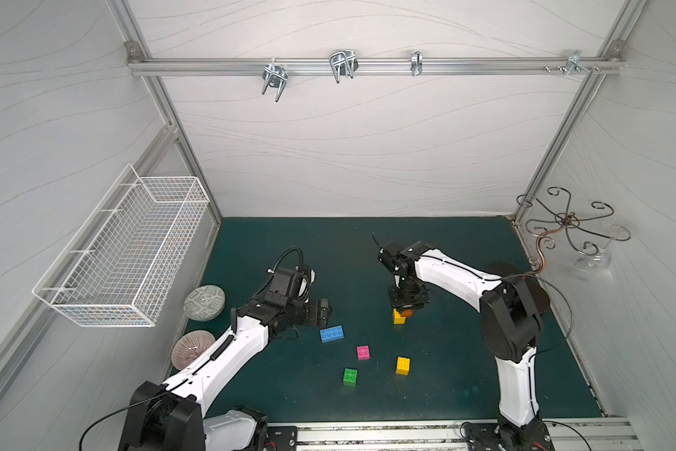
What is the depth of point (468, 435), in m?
0.757
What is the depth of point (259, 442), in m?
0.659
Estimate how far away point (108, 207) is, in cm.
70.5
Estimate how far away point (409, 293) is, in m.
0.794
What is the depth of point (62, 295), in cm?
56.9
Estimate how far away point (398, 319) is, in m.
0.935
